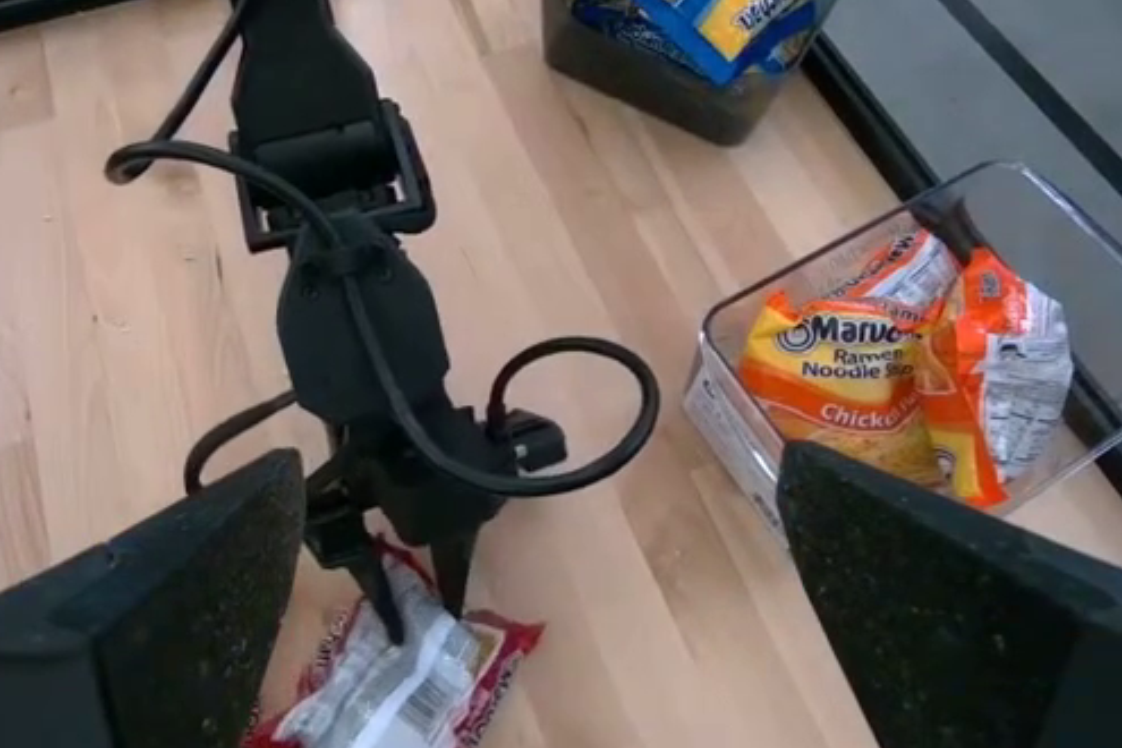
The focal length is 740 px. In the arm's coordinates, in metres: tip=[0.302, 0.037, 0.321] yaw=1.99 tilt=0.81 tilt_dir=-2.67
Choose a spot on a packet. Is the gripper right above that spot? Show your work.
Packet: pixel (998, 368)
Where the gripper would land: (525, 650)
Error right in the image: about 0.225 m
Error up in the image: about 0.117 m
Image right, in the arm's axes = (cos(yaw), sin(yaw)) = (cos(1.99), sin(1.99)) = (-0.407, 0.913)
Image up, in the arm's axes = (-sin(yaw), cos(yaw)) = (-0.913, -0.407)
Move = error right * image right + error up * image up = 0.225 * (-0.407, 0.913) + 0.117 * (-0.913, -0.407) = (-0.198, 0.158) m
Target = tip + move = (0.302, 0.037) + (-0.198, 0.158) = (0.104, 0.195) m
Distance to move = sqrt((-0.198)^2 + 0.158^2) = 0.253 m
Lined up (within 0.02 m)? 0.253 >= 0.02, so no
